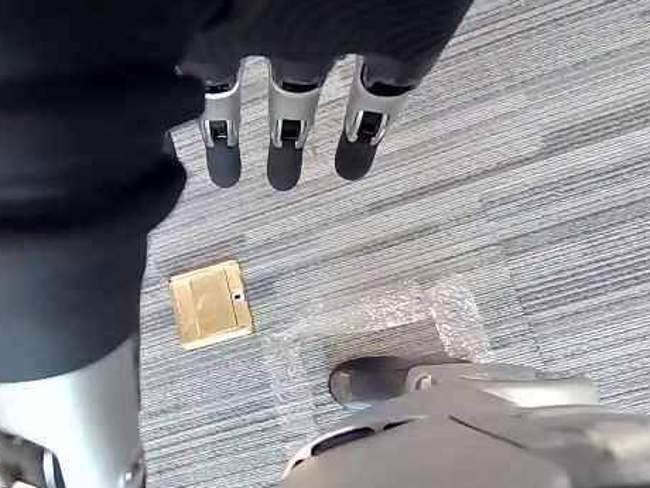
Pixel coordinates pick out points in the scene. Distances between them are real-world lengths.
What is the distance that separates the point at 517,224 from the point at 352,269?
0.22 meters

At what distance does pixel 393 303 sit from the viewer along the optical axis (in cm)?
56.8

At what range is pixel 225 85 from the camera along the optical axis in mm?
157

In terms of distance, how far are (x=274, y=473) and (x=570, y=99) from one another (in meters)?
0.62

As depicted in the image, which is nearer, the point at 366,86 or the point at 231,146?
the point at 366,86

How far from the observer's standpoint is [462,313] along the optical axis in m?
0.56

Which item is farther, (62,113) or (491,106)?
(491,106)

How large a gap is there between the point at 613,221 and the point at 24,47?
2.157 ft

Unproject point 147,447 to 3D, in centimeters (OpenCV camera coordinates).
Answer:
(-24.1, 27.7, 56.6)

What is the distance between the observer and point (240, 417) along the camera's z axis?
55.7 cm

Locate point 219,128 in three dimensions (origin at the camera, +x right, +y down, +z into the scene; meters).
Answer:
(-0.046, -0.051, 0.184)

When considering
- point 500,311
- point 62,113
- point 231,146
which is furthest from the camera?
point 500,311

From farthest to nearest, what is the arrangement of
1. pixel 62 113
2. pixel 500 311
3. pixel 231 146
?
pixel 500 311 > pixel 231 146 > pixel 62 113

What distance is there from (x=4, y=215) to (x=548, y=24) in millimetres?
721

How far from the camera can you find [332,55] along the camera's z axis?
0.08 meters

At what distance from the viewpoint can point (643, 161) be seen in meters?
0.58

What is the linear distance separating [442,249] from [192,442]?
0.42 metres

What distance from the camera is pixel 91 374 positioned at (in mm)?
61

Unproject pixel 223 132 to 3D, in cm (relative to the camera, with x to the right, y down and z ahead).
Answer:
(-4.5, -5.0, 18.7)

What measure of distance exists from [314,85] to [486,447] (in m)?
0.14

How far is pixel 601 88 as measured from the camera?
0.59 m

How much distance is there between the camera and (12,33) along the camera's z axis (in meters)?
0.04
